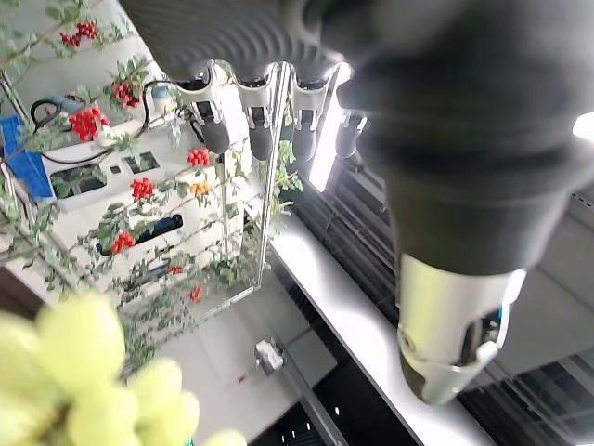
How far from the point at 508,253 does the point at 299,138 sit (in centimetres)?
13.4

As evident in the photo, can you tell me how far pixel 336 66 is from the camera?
93mm

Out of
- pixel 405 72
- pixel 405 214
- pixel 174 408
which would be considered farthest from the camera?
pixel 174 408

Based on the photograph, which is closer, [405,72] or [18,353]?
[405,72]

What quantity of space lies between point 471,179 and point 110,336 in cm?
11.6

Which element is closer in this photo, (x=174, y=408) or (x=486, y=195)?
(x=486, y=195)

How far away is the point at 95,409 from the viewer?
0.303ft

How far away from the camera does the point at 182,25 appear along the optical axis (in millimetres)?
68

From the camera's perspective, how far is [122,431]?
9.7 centimetres

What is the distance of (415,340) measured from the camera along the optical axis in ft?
0.313

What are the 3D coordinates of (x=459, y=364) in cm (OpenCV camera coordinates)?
(5.0, 4.0, 9.2)

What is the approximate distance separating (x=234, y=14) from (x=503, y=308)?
0.329ft

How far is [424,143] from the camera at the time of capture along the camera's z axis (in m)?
0.061

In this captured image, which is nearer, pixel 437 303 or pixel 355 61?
pixel 355 61

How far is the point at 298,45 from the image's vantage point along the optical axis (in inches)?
2.74

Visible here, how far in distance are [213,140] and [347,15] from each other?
119mm

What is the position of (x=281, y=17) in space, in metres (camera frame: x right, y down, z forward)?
(-0.005, -0.048, 0.062)

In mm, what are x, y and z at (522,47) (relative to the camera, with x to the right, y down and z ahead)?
(35, -30, 46)

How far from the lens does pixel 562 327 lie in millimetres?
1855

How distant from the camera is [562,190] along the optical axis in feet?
0.201

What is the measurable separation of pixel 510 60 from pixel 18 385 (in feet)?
0.469

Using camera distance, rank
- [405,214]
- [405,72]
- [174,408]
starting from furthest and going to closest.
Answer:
1. [174,408]
2. [405,214]
3. [405,72]
